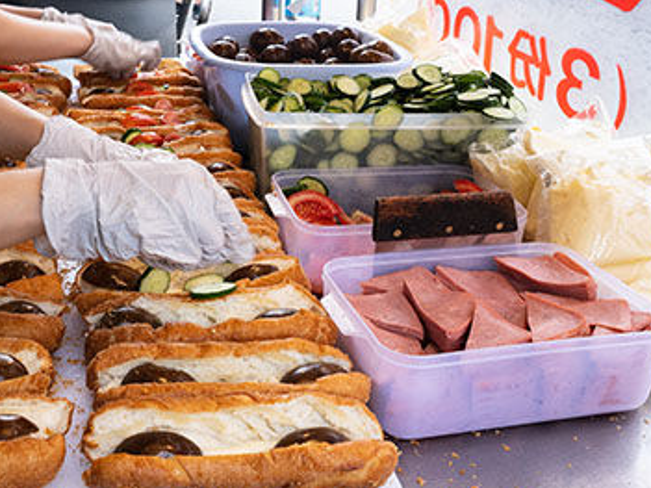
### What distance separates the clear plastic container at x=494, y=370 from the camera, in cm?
approximately 52.4 centimetres

